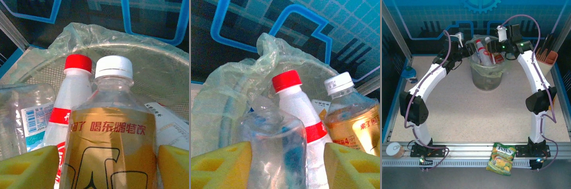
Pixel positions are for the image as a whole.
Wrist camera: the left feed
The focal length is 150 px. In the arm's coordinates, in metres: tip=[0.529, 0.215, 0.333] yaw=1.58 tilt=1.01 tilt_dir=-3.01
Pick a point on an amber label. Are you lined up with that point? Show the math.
Amber label: pixel (111, 138)
Spot straight below the gripper: (108, 153)
Error right in the picture ≈ 0.004 m
Error up in the picture ≈ 0.005 m
Picture right, in the arm's axes = (cos(yaw), sin(yaw)) = (cos(1.58), sin(1.58)) = (-0.009, 1.000)
Picture up, in the arm's axes = (-sin(yaw), cos(yaw)) = (-1.000, -0.009)
Move = error right · picture right + error up · picture up = 0.004 · (-0.009, 1.000) + 0.005 · (-1.000, -0.009) = (-0.005, 0.004) m
New position = tip + move = (0.529, 0.215) + (-0.005, 0.004) = (0.524, 0.219) m
Distance to move = √((-0.005)² + 0.004²) = 0.006 m
Lined up (within 0.02 m)? 0.006 < 0.02, so yes
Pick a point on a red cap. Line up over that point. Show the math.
Red cap: pixel (78, 63)
Spot straight below the gripper: (108, 153)
Error right in the picture ≈ -0.033 m
Error up in the picture ≈ 0.094 m
Picture right, in the arm's axes = (cos(yaw), sin(yaw)) = (cos(1.58), sin(1.58)) = (-0.009, 1.000)
Picture up, in the arm's axes = (-sin(yaw), cos(yaw)) = (-1.000, -0.009)
Move = error right · picture right + error up · picture up = -0.033 · (-0.009, 1.000) + 0.094 · (-1.000, -0.009) = (-0.094, -0.034) m
New position = tip + move = (0.529, 0.215) + (-0.094, -0.034) = (0.435, 0.181) m
Distance to move = √((-0.094)² + (-0.034)²) = 0.100 m
Already lined up (within 0.02 m)? 0.100 ≥ 0.02, so no
